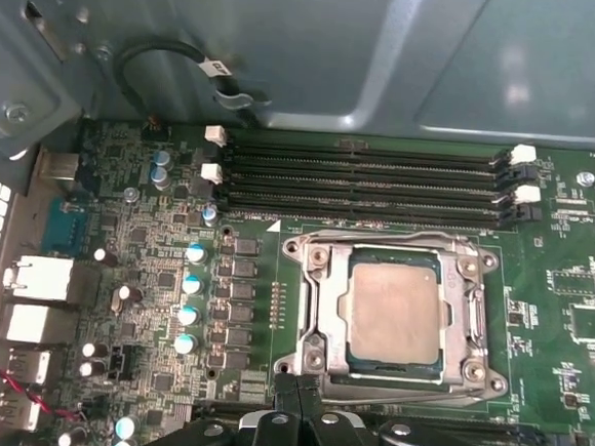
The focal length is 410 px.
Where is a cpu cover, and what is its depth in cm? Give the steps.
Location: (325, 292)
Edges: (299, 316), (484, 316)
Apparent size = 484 − 299 = 185 px
Physical size ≈ 8.3 cm
Distance = focal length × physical size ÷ apparent size = 410 × 8.3 ÷ 185 = 18.4 cm
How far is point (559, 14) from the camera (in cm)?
13.3
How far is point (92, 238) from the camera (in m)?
0.198
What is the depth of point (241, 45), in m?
0.163
